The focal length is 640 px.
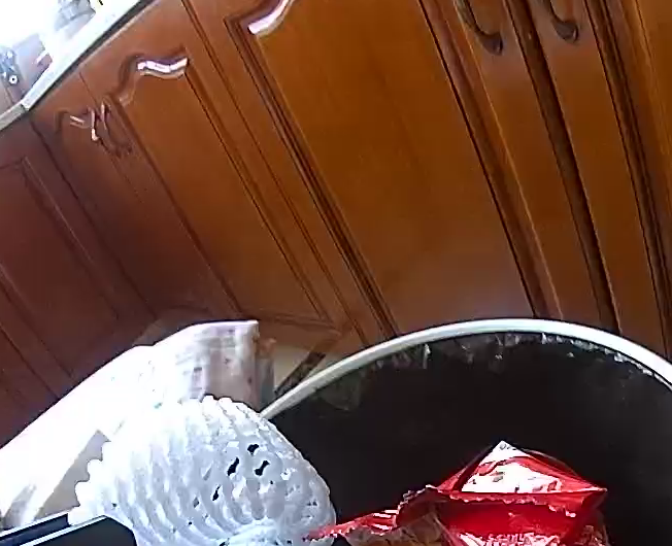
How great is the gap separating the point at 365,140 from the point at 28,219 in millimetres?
1131

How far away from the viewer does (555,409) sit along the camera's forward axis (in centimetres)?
23.2

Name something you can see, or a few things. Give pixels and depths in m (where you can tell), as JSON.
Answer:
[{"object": "red snack wrapper", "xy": [527, 535], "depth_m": 0.101}, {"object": "net", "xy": [217, 535]}]

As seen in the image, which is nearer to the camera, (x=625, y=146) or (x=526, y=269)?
(x=625, y=146)

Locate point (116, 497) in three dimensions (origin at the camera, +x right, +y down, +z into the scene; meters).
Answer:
(-0.062, 0.057, 0.160)

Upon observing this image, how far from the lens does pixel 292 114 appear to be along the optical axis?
0.792m

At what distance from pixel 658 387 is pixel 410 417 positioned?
0.364 feet

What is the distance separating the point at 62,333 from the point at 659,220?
1464mm

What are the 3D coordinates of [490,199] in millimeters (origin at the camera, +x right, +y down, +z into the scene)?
(157, -80, 653)

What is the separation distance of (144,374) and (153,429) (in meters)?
0.261

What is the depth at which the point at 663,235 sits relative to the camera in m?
0.532

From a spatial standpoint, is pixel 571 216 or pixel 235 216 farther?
pixel 235 216

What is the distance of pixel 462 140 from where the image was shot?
0.629m

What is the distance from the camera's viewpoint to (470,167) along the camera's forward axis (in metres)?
0.645

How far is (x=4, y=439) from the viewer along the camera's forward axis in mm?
1469

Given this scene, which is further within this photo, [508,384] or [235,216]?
[235,216]

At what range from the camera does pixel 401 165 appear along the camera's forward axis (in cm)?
71.4

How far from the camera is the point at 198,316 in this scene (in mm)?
1507
